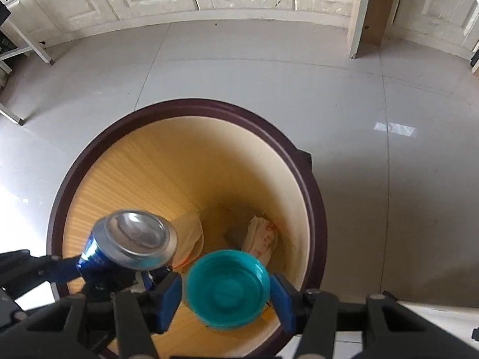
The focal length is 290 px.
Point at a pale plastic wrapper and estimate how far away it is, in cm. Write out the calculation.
Location: (262, 236)
Edge pixels: (246, 234), (275, 247)
Size in pixels = √((275 − 246)² + (247 − 234)²) = 32 px
Real size ≈ 4.8 cm
Depth = focal length × real size ÷ size in pixels = 290 × 4.8 ÷ 32 = 43.5 cm
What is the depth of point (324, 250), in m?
0.195
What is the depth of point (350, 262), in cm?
65.6
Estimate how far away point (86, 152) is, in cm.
25.4
